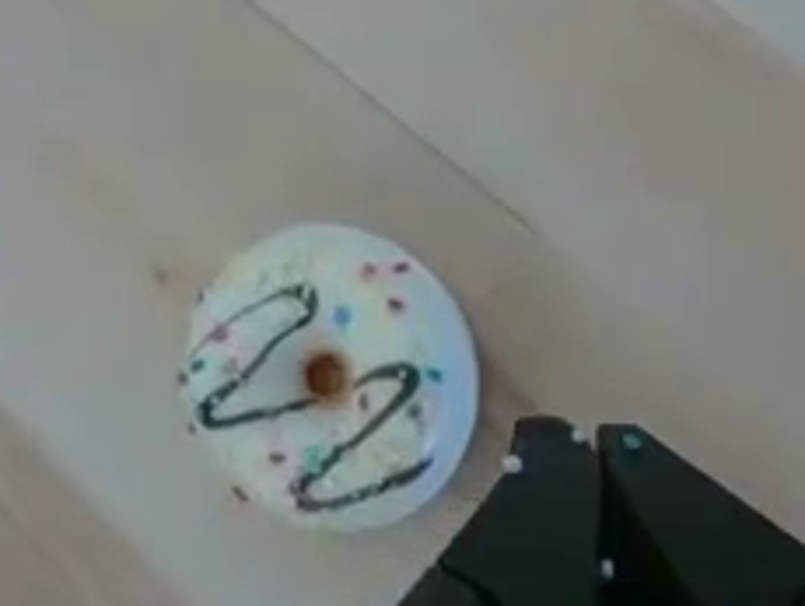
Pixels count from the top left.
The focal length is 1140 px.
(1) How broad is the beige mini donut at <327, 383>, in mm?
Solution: Best guess: 48 mm.
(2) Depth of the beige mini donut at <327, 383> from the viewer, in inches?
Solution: I'd say 7.0 in.
